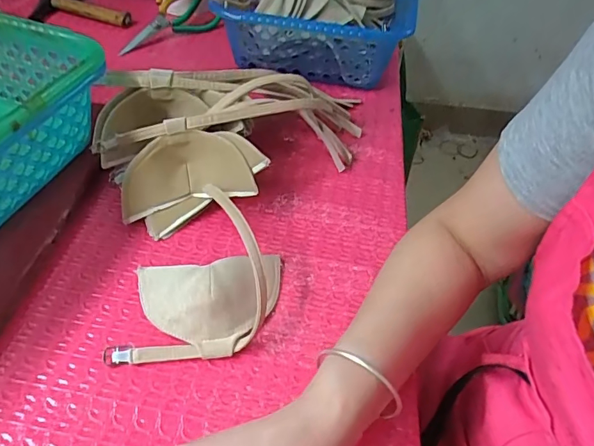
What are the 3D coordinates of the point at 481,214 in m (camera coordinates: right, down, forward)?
(0.132, -0.006, 0.336)

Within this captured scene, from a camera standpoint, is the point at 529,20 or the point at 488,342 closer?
the point at 488,342

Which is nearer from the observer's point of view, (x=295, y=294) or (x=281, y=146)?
(x=295, y=294)

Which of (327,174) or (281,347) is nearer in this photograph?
(281,347)

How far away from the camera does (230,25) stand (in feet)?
1.89

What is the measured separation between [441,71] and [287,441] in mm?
1617

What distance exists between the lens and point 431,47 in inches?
60.09

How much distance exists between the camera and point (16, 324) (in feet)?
1.19

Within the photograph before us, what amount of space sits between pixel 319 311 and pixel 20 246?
0.26 meters

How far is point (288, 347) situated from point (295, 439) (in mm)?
135

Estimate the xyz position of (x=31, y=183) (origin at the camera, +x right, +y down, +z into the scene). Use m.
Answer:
(-0.235, -0.035, 0.408)

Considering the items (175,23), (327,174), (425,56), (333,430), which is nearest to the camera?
(333,430)

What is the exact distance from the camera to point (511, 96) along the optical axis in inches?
70.88

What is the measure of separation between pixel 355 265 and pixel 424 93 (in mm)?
1428

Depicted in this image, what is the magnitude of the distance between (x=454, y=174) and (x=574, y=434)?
5.481 ft

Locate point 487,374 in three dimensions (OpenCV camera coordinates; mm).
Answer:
(151, 120, 373)

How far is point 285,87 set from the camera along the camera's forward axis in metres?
0.50

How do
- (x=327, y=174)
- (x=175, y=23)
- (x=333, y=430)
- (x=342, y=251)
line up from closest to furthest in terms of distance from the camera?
(x=333, y=430) < (x=342, y=251) < (x=327, y=174) < (x=175, y=23)

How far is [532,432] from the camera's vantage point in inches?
13.23

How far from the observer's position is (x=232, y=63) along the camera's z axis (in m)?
0.81

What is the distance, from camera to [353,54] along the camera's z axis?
0.58 metres

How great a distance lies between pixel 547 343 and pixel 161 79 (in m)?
0.39

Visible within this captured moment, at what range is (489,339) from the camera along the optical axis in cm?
44.4
